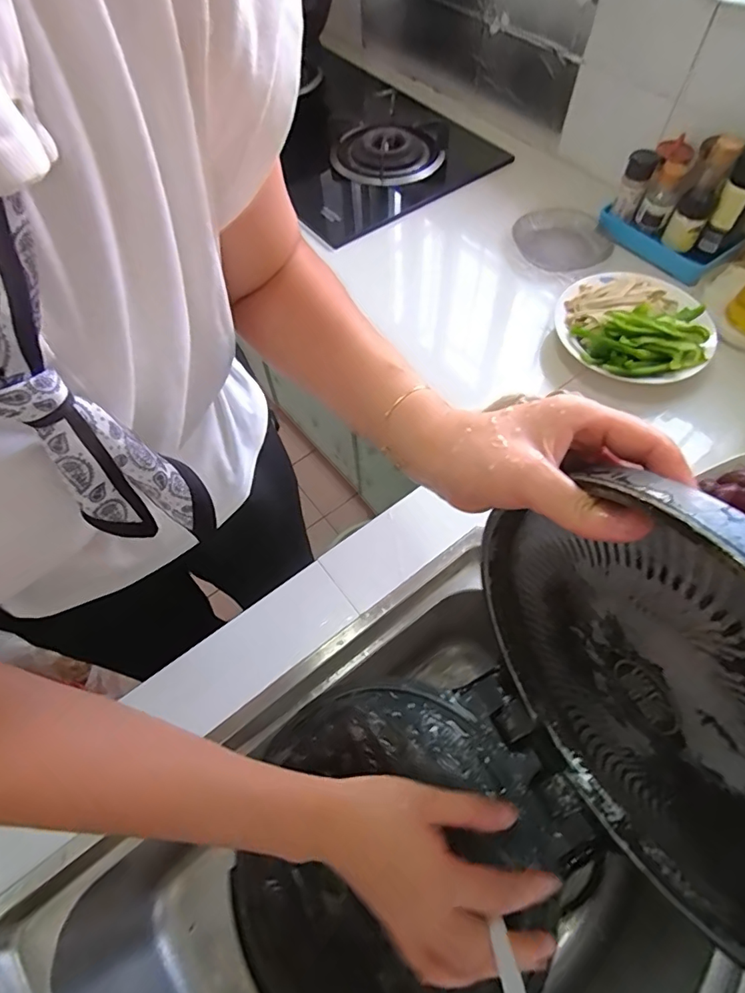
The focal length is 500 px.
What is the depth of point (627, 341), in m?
0.62
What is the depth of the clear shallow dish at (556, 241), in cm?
78.5
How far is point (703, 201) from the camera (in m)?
0.67
